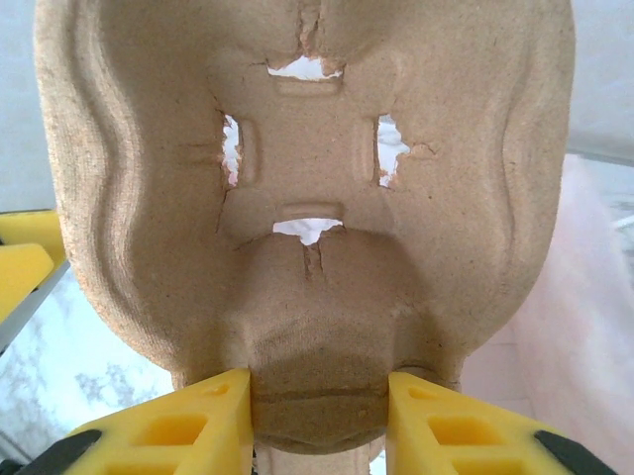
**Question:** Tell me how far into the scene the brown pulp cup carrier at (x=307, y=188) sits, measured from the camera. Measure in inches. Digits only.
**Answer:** 4.2

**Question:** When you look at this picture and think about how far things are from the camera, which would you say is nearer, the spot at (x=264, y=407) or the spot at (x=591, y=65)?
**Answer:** spot at (x=264, y=407)

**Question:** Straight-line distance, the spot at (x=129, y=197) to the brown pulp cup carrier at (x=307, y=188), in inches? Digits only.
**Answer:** 1.8

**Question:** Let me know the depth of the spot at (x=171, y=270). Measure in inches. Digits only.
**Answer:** 3.5

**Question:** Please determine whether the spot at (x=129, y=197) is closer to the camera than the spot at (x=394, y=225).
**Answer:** yes

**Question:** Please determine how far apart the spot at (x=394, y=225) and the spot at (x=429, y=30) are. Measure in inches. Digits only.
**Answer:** 1.9

